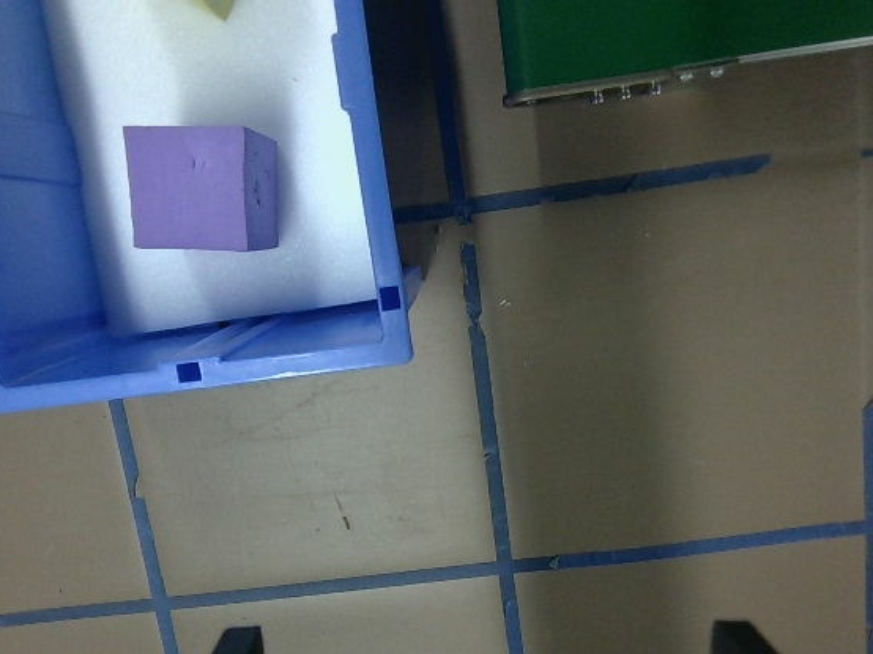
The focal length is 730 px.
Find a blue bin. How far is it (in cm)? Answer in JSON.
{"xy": [2, 172], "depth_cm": 34.9}
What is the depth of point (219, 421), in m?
0.48
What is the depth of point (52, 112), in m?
0.40
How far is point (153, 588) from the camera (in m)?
0.51
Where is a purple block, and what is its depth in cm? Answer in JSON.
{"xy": [202, 180], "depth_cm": 35.4}
